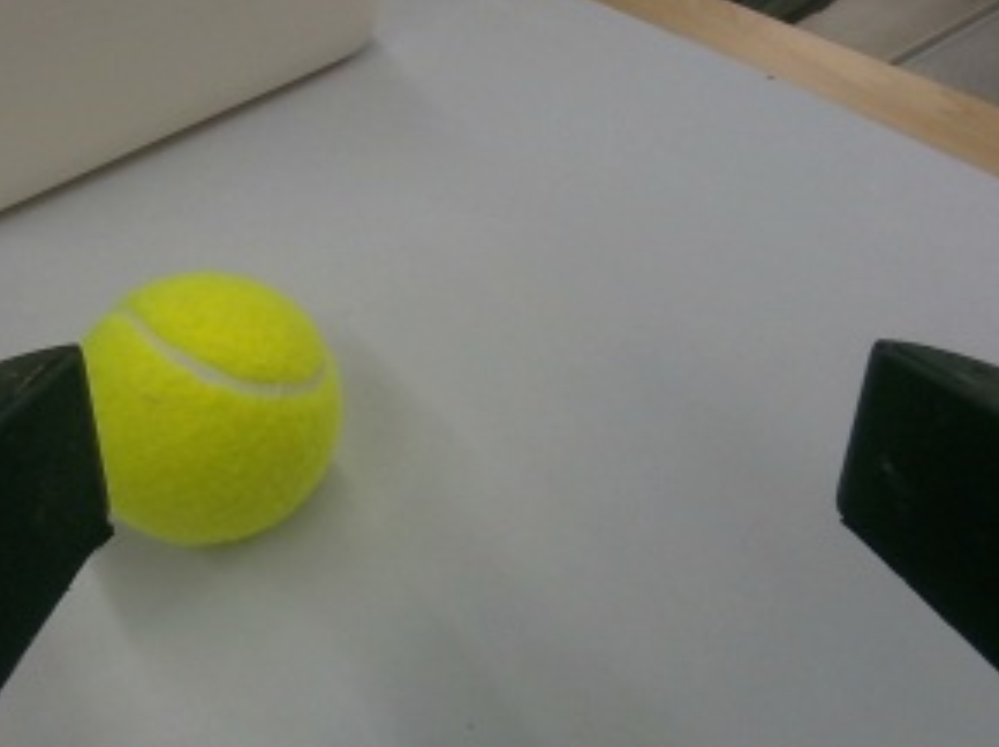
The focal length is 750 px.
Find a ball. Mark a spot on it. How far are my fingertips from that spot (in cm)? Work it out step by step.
Where the fingertips would meet: at (476, 427), depth ≈ 11.2 cm
Ball: at (212, 368), depth ≈ 16.7 cm
Ahead = object depth - fingertip depth = 16.7 - 11.2 = 5.5 cm
Right of the fingertips ≈ -5.4 cm
Down from the fingertips ≈ -1.0 cm
Total distance = √(ahead² + right² + down²) = √(5.5² + (-5.4)² + (-1.0)²) = 7.8 cm
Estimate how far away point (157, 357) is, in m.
0.165
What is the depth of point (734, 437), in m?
0.223
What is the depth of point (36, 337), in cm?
25.3
